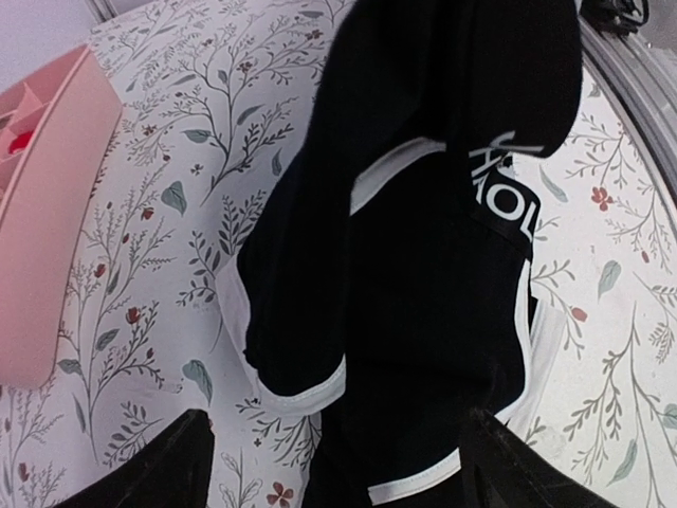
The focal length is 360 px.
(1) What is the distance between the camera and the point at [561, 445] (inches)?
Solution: 5.5 in
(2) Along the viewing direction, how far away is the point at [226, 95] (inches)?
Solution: 11.3 in
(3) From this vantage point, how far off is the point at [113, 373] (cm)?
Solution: 19.0 cm
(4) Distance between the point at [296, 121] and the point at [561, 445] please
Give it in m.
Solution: 0.269 m
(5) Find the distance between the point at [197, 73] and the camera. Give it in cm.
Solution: 31.4 cm
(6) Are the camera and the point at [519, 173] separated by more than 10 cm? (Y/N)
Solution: Y
